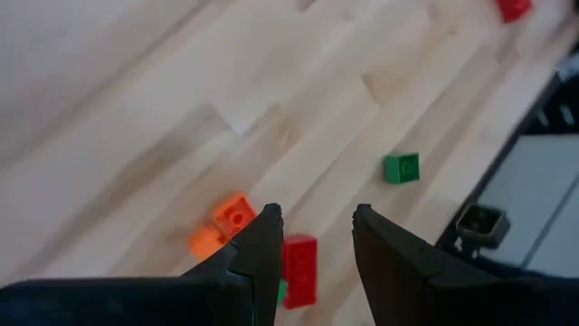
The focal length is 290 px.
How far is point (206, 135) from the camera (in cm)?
25.5
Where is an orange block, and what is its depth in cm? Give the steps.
Position in the image: (208, 240)
Opposite edges: (192, 252), (219, 231)
Apparent span = sqrt((219 - 192)^2 + (252 - 231)^2) = 34 px
Physical span: about 2.6 cm
Distance from the camera = focal length * physical span / apparent span = 290 * 2.6 / 34 = 22.2 cm
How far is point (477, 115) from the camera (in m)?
0.400
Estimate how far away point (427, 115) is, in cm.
36.1
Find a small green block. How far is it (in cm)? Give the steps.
Position in the image: (401, 164)
Opposite edges: (385, 170), (419, 167)
Apparent span = sqrt((419 - 385)^2 + (170 - 167)^2) = 34 px
Physical span: about 3.9 cm
Distance from the camera = focal length * physical span / apparent span = 290 * 3.9 / 34 = 33.3 cm
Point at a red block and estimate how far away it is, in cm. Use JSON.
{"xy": [300, 244], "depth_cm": 27.6}
